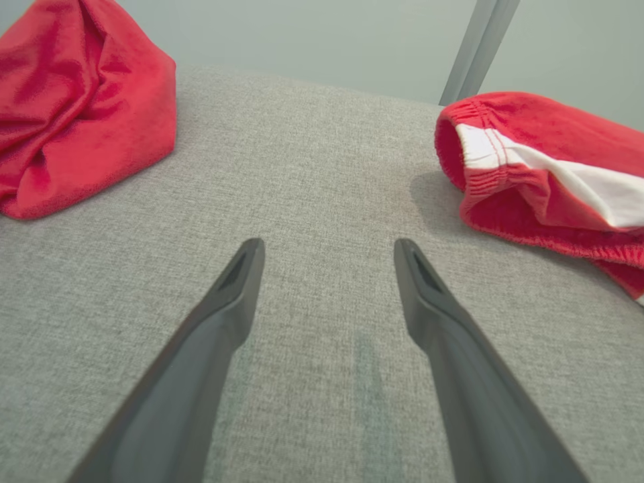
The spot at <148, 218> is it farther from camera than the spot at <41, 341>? Yes.
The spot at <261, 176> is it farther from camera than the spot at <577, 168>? Yes.
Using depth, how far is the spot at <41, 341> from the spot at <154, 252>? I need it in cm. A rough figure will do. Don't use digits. Five centimetres.
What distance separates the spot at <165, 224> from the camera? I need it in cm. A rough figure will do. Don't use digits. Sixteen centimetres.
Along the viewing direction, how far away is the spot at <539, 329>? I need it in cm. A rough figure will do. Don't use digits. Fifteen centimetres.
